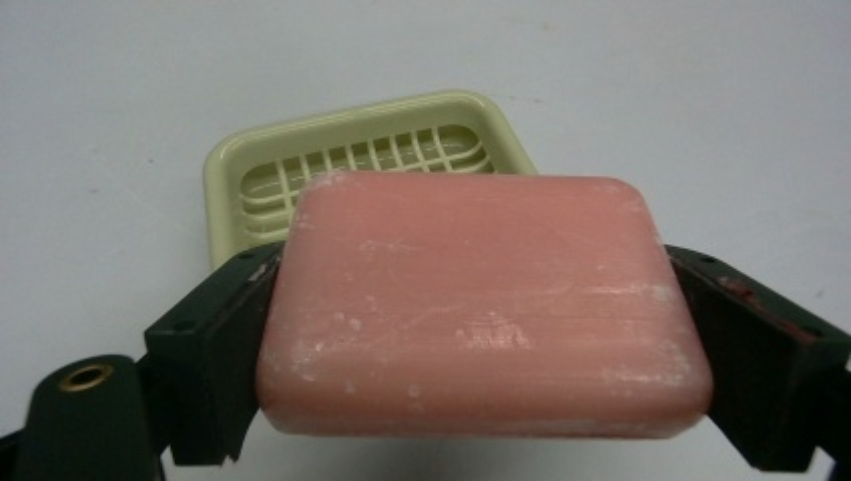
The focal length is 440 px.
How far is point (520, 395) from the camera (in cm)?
6.4
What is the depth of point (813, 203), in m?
0.207
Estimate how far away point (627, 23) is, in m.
0.278
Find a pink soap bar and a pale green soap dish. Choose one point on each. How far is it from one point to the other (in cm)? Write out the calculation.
Pink soap bar: pixel (480, 311), depth ≈ 7.1 cm
Pale green soap dish: pixel (442, 133), depth ≈ 19.6 cm
Difference in the image plane ≈ 6.0 cm
Depth difference = 19.6 - 7.1 = 12.5 cm
Total distance = sqrt(difference in the image plane^2 + depth difference^2) = sqrt(6.0^2 + 12.5^2) = 13.9 cm
